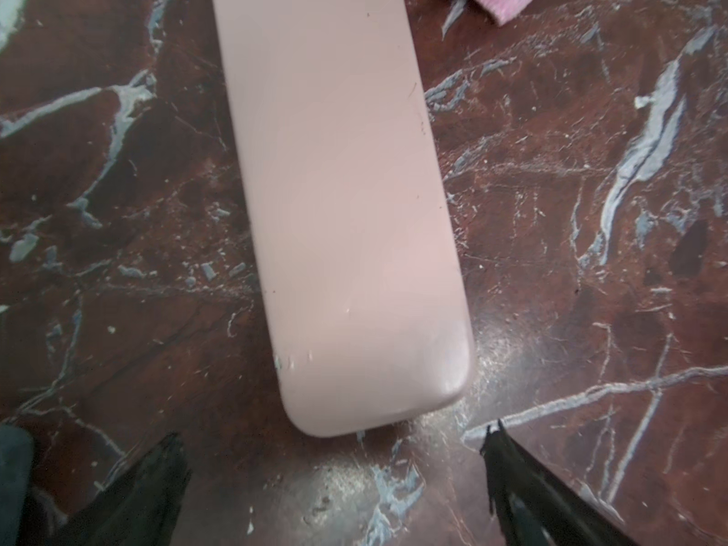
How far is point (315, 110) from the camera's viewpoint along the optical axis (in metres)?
0.104

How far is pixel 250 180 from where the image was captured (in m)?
0.099

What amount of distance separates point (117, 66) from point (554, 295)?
0.216 metres

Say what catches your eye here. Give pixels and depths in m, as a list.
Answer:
- eyeglass case (344,213): 0.103 m

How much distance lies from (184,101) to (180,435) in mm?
133

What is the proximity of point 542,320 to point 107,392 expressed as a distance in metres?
0.188

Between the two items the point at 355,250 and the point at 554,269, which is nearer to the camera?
the point at 355,250

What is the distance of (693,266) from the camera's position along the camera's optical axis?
160mm

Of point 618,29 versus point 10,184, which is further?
point 618,29

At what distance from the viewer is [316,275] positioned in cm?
10.0

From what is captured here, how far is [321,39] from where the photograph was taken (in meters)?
0.105

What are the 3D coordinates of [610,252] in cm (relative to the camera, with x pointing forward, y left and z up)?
(15.4, -11.3, 0.9)

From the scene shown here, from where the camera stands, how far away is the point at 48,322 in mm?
112

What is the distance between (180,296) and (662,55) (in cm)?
25.2

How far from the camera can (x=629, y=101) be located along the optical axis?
0.526ft

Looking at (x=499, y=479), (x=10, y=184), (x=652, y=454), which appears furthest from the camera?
(x=652, y=454)

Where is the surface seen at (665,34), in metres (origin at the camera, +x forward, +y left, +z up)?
(0.166, -0.148, 0.111)

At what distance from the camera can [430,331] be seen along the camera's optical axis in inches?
4.06
